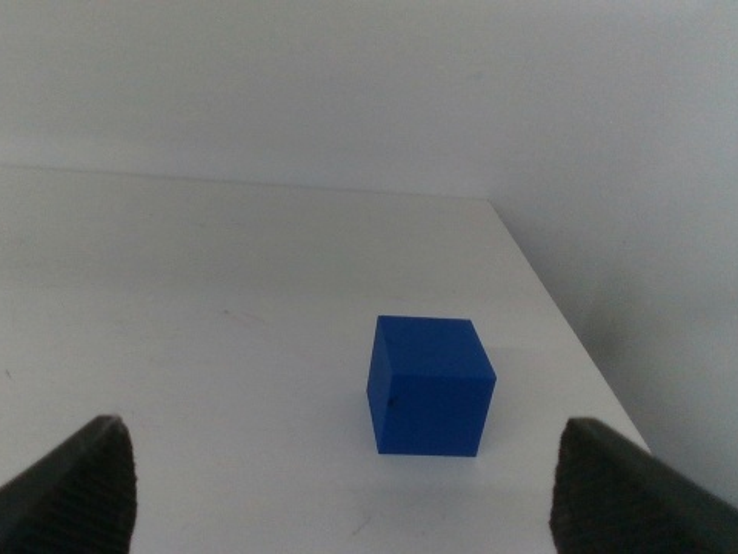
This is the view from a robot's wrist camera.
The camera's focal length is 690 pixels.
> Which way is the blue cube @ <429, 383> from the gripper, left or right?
Right.
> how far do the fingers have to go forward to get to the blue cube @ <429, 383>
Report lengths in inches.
7.3 inches.
